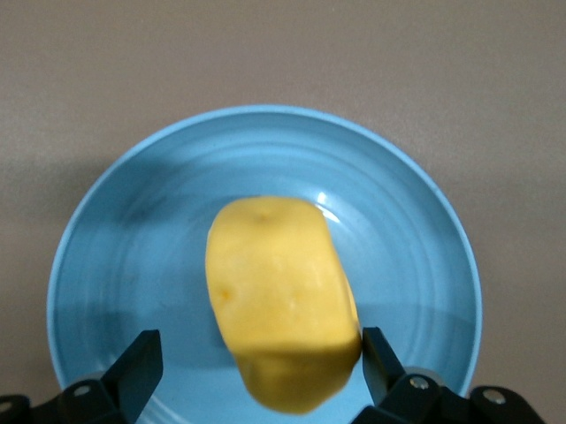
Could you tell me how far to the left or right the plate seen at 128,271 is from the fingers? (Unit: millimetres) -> left: 64
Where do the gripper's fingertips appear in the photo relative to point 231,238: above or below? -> below
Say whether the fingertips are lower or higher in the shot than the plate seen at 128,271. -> lower
